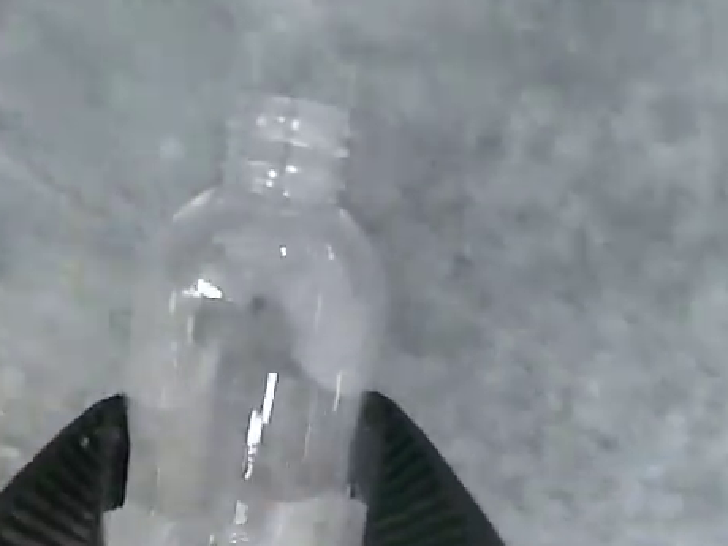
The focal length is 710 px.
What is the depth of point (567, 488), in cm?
15.0
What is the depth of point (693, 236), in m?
0.136
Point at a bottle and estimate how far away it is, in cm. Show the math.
Pixel: (258, 317)
Edges: (127, 386), (359, 407)
Size in pixels = sqrt((359 - 127)^2 + (407 - 386)^2) = 233 px
Physical size: about 4.2 cm
Distance from the camera = focal length * physical size / size in pixels = 710 * 4.2 / 233 = 12.8 cm
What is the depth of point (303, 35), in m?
0.120
